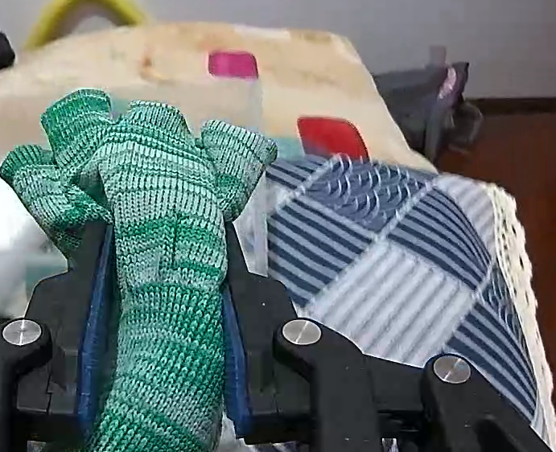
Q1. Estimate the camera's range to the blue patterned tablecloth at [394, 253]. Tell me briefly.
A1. Estimated at 309 mm.

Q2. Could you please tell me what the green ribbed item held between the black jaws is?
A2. It is a knitted glove.

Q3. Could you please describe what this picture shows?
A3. A black gripper is holding a green knitted glove above a surface covered with blue and white patterned cloth and a cream-coloured material.

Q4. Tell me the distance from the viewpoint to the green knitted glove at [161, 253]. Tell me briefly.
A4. 97 mm, roughly.

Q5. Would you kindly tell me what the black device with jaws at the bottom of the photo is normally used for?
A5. Gripping and holding objects

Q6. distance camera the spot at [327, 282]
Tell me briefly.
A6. Roughly 297 mm.

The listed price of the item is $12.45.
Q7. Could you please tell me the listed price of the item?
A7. $12.45

